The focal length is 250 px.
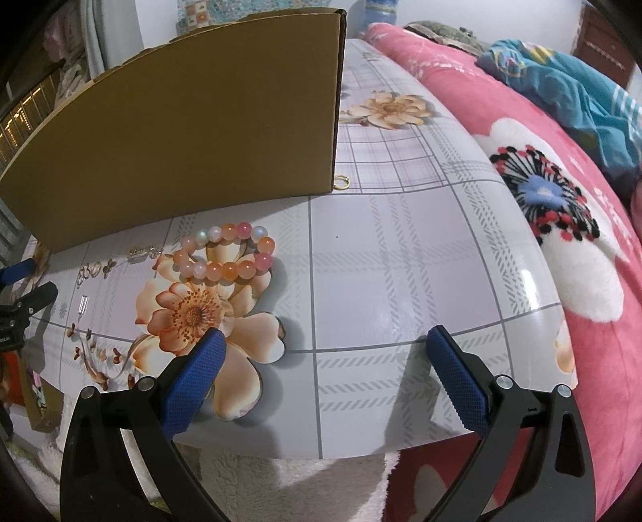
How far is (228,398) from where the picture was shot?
97 millimetres

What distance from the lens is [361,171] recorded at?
0.166 m

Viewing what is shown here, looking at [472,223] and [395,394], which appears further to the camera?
[472,223]

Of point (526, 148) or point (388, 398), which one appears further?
point (526, 148)

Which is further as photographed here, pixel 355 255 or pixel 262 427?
pixel 355 255

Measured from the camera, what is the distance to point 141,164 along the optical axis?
0.330ft

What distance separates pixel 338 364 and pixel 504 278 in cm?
9.9

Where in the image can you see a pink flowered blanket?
(562, 208)

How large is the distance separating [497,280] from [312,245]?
105 millimetres

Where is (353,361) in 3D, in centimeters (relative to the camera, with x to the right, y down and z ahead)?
(1.1, 4.4, 10.6)

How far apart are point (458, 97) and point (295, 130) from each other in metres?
0.251

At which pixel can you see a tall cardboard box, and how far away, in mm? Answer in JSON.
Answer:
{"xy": [192, 132], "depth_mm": 96}

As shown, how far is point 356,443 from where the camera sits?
87 mm

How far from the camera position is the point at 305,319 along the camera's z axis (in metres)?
0.118

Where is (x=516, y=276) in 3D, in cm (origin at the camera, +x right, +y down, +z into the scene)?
(10.5, 0.7, 10.9)

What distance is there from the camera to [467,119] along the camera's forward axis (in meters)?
0.206

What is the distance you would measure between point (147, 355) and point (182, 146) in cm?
11.5

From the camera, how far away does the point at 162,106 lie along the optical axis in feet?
0.254

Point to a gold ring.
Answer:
(342, 183)

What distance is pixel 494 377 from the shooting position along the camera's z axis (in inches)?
2.48
